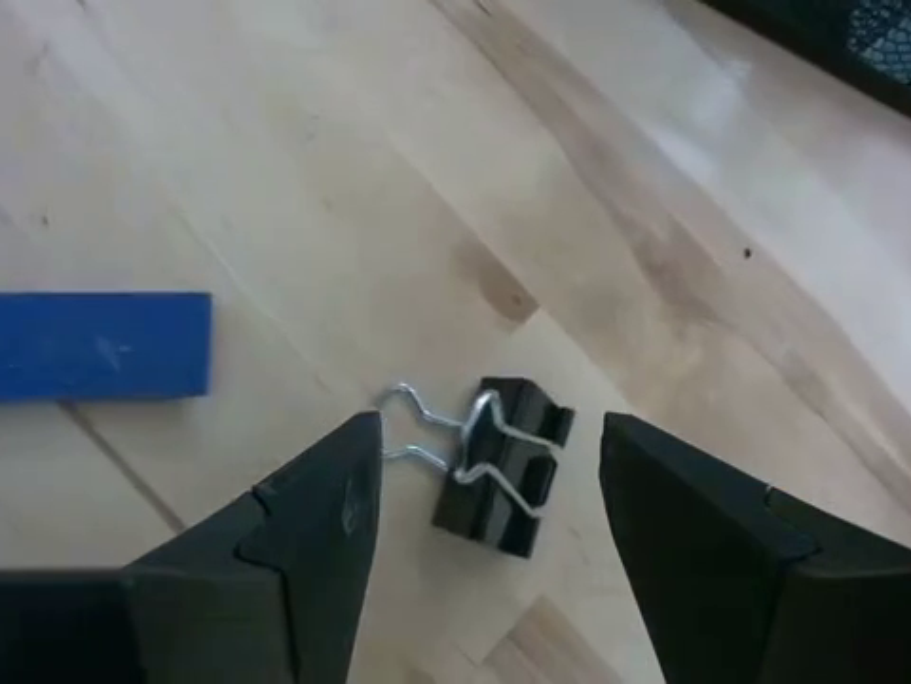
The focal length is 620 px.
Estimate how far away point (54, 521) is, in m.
0.112
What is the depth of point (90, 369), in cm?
11.3
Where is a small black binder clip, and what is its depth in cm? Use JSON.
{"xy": [496, 483], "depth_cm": 12.3}
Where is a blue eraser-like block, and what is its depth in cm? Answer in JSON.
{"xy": [71, 346], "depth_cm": 11.3}
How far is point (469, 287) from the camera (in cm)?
13.9
